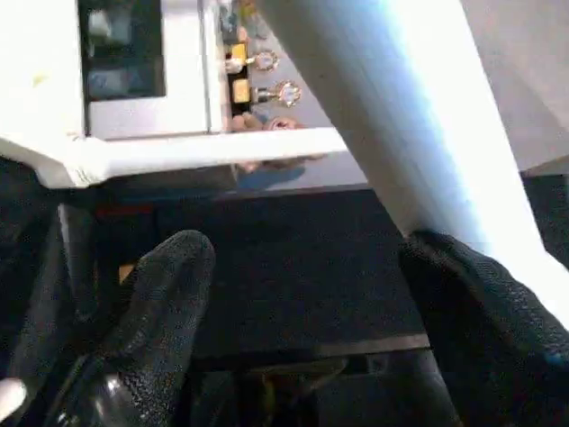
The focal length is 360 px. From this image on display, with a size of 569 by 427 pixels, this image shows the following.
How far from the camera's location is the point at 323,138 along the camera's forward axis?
442mm

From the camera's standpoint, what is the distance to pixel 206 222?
2.004 ft

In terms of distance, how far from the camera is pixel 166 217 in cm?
60.7

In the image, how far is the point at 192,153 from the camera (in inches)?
16.99

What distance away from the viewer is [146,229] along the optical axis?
1.945 ft

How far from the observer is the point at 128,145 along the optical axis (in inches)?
16.80

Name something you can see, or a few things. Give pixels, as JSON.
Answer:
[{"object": "slanted leg", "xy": [400, 115]}]

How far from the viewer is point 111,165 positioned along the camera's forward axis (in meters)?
0.42

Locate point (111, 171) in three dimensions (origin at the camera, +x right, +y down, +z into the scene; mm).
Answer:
(-209, -51, 428)

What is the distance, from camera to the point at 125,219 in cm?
59.3
